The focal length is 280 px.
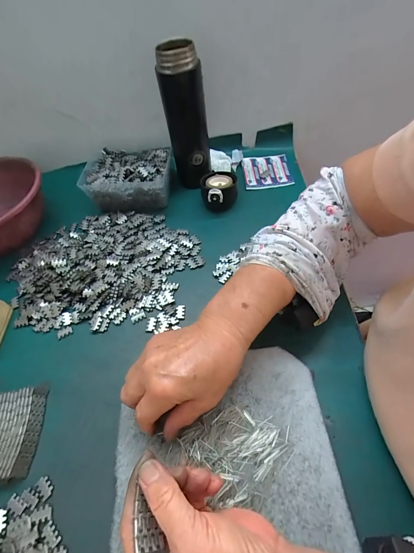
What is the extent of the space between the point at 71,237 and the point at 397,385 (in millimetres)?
474

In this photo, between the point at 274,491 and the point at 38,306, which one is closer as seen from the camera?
the point at 274,491

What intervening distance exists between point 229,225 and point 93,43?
1.074ft

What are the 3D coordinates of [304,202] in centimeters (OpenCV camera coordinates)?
(10.3, -7.8, 29.4)

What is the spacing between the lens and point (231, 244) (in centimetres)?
43.9

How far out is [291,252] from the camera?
27.3cm

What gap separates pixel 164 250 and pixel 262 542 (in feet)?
1.139

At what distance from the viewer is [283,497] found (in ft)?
0.813

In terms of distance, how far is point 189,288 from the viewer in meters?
0.398

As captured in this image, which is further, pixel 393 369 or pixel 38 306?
pixel 38 306

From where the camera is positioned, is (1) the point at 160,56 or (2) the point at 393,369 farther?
(1) the point at 160,56

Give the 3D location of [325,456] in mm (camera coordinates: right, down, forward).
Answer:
(112, 168, 261)

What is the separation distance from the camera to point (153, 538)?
186 millimetres

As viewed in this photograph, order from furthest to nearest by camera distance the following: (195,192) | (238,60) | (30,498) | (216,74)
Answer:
1. (195,192)
2. (216,74)
3. (238,60)
4. (30,498)

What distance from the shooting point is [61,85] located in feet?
1.575

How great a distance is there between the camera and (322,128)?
1.645 feet

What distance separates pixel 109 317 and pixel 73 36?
0.411 m

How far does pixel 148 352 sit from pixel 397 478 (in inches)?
9.82

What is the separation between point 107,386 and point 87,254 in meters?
0.206

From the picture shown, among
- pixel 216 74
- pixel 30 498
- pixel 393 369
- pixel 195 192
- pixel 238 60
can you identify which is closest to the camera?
pixel 393 369

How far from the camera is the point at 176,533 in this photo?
16.9cm

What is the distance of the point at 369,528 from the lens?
9.02 inches

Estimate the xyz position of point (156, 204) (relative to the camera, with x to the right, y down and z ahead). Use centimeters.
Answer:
(-9.0, -12.8, 49.4)
